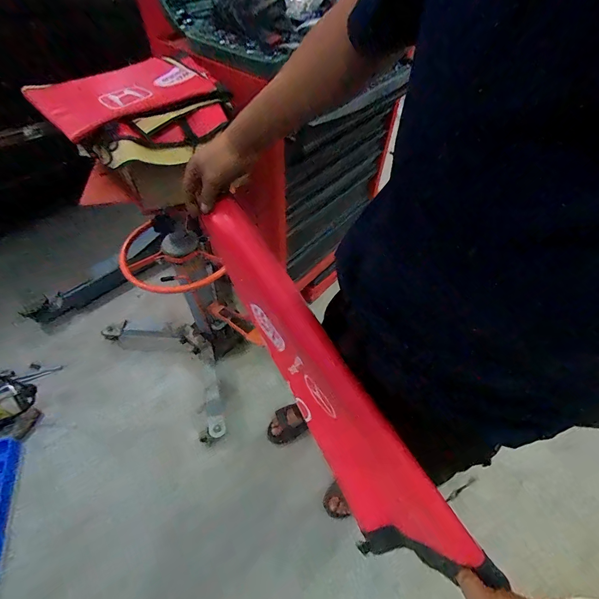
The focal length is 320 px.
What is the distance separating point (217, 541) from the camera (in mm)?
1110

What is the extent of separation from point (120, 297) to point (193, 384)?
25.32 inches

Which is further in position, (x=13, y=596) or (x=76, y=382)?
(x=76, y=382)

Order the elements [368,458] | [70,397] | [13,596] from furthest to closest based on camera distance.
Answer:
[70,397]
[13,596]
[368,458]

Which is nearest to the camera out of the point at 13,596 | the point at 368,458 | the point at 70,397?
the point at 368,458

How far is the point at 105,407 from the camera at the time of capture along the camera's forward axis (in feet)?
4.365

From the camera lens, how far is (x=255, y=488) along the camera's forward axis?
3.925ft

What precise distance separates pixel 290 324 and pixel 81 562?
1153 mm

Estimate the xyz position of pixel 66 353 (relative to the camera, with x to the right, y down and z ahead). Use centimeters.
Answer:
(-104.6, 24.3, 143.7)

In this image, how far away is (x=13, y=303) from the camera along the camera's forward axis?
1.320m

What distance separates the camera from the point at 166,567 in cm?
105.5

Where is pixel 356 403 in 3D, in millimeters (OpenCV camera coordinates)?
(89, 161, 495)

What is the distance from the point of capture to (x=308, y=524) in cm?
115.3

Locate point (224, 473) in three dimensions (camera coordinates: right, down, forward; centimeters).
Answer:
(-27.7, 64.7, 119.0)

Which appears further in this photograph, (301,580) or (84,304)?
(84,304)

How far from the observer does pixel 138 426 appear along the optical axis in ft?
4.209

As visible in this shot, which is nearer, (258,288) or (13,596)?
(258,288)

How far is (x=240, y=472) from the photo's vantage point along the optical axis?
3.944 feet

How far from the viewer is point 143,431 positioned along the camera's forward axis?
4.175 ft

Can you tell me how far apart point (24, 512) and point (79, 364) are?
56.4 centimetres

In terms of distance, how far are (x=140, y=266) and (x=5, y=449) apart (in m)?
0.894

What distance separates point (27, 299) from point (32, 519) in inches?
32.60

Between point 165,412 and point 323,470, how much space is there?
2.214 feet
